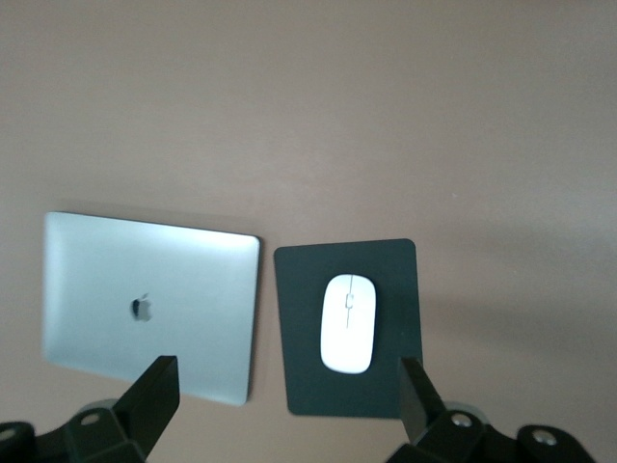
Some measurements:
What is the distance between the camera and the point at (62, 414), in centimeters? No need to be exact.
52cm

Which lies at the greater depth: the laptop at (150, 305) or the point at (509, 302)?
the laptop at (150, 305)

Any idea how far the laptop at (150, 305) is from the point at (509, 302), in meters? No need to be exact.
0.42m

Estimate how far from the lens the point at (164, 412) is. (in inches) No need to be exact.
5in

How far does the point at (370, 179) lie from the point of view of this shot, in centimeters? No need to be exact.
42cm

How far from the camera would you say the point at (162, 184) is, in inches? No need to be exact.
18in

